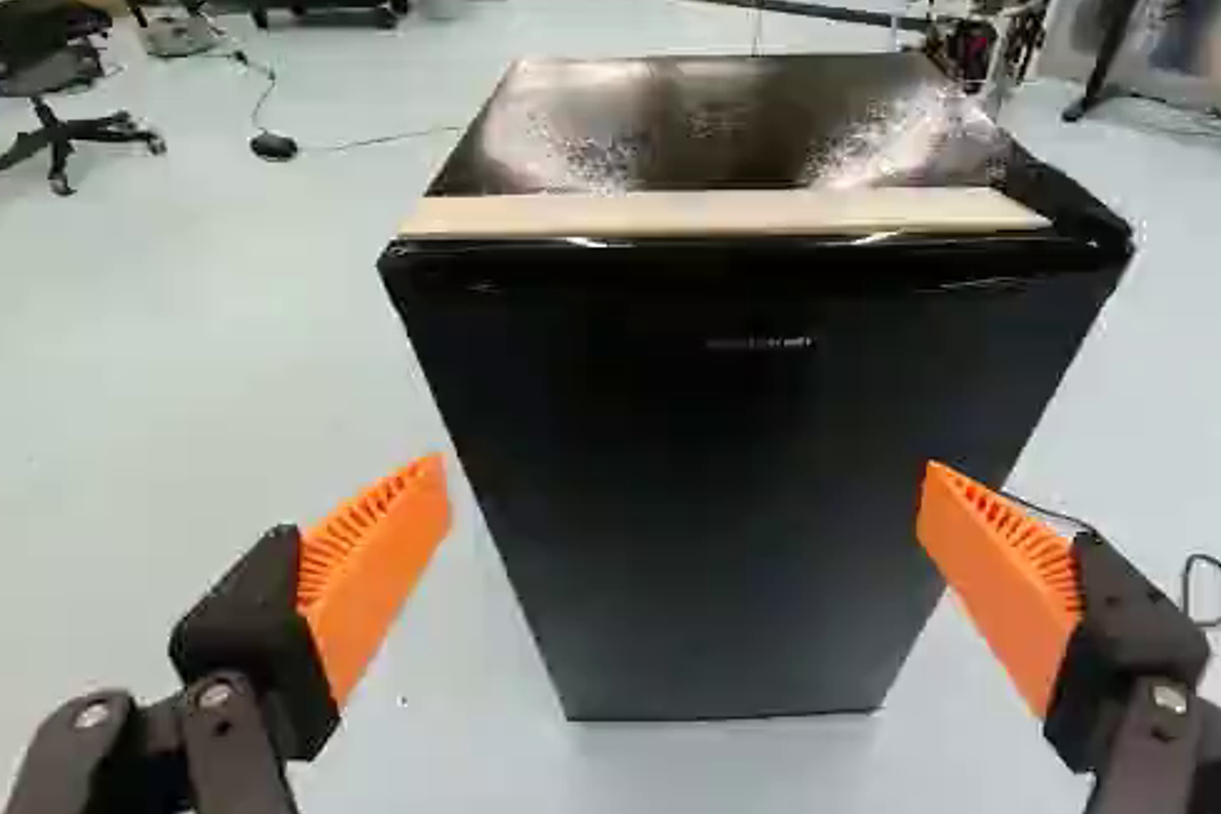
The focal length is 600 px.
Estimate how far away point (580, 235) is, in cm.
39.1
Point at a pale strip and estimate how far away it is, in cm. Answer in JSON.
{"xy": [717, 215], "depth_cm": 41.0}
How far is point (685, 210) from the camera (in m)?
0.42
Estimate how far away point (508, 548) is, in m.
0.58
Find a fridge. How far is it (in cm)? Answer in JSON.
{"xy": [702, 393], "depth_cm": 44.4}
